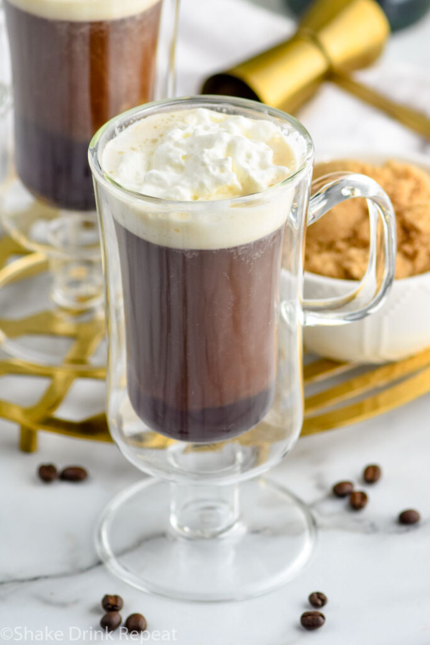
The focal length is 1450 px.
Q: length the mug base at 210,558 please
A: about 2.9 inches
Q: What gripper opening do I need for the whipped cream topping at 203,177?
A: about 2.2 inches
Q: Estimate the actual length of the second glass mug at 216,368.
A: about 6.3 inches
